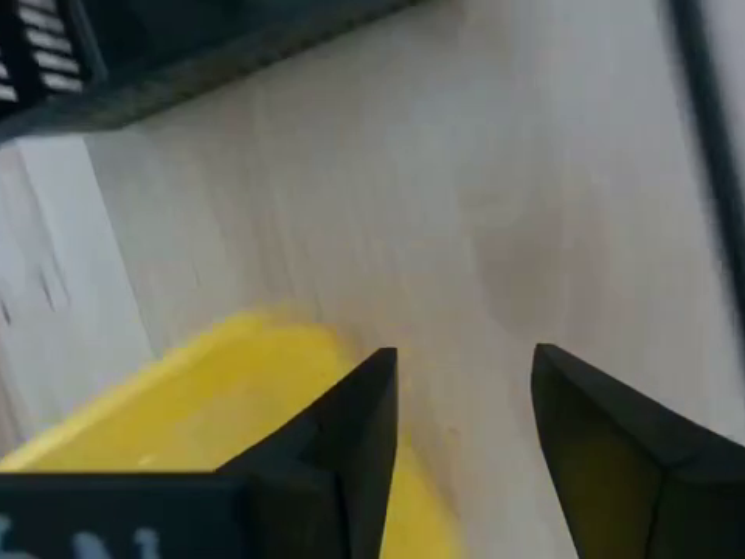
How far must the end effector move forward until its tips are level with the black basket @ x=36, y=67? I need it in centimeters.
7.1 cm
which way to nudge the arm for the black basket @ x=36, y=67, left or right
left
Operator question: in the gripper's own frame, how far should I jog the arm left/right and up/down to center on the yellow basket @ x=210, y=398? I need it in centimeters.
left 8.7 cm, down 4.9 cm
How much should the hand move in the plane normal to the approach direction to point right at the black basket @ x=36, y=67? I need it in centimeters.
left 12.9 cm, up 6.4 cm
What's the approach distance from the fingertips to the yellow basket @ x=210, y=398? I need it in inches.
2.4 in
